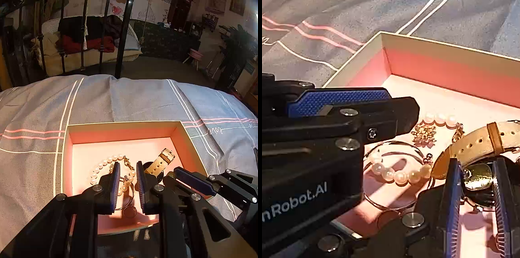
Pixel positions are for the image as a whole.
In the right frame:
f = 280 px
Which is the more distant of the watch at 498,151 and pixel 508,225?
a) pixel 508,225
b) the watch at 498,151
b) the watch at 498,151
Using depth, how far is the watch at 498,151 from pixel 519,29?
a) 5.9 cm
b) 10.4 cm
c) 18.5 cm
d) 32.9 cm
c) 18.5 cm
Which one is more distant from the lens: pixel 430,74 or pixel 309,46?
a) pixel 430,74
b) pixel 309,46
b) pixel 309,46
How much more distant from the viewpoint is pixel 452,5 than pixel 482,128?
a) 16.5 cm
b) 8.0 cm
a) 16.5 cm
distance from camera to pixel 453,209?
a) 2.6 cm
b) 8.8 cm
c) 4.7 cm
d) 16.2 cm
b) 8.8 cm
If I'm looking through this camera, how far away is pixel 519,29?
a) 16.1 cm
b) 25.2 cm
b) 25.2 cm
